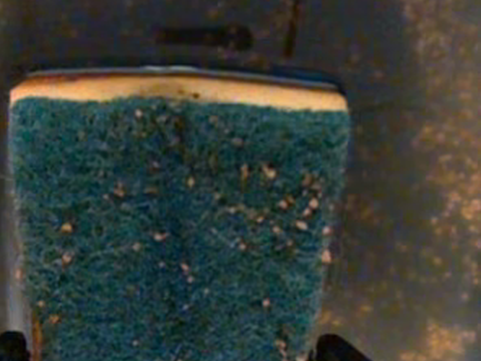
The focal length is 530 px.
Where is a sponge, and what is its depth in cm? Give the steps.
Pixel: (177, 168)
Endpoints: (24, 271), (323, 269)
Size in pixels = sqrt((323 - 24)**2 + (271 - 269)**2) = 299 px
Physical size ~ 4.6 cm
Depth = focal length * physical size / size in pixels = 530 * 4.6 / 299 = 8.2 cm
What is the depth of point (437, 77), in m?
0.104
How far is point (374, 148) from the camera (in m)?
0.106
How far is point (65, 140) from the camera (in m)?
0.077
